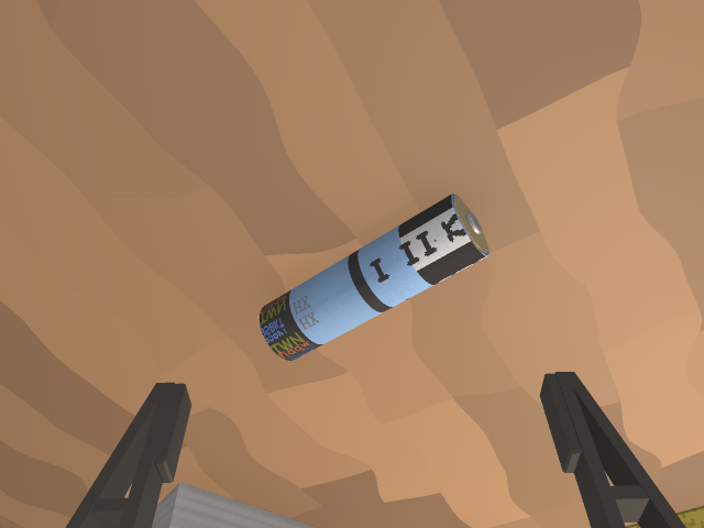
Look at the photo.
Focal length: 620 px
farther from camera: the battery at (374, 278) or point (290, 463)? -> From the camera's viewpoint, the farther of the battery at (374, 278) and point (290, 463) is point (290, 463).
Could you tell me how far apart the battery at (374, 278) and point (499, 264) really are in millimetres? -> The vector from the battery at (374, 278) to point (499, 264) has a length of 42 millimeters.
depth check: point (74, 493) vs point (694, 238), which is farther -> Depth comparison of point (74, 493) and point (694, 238): the farther is point (74, 493).
Which one is closer up, point (64, 462) or point (141, 228)? -> Between point (64, 462) and point (141, 228), the one more in the foreground is point (141, 228).
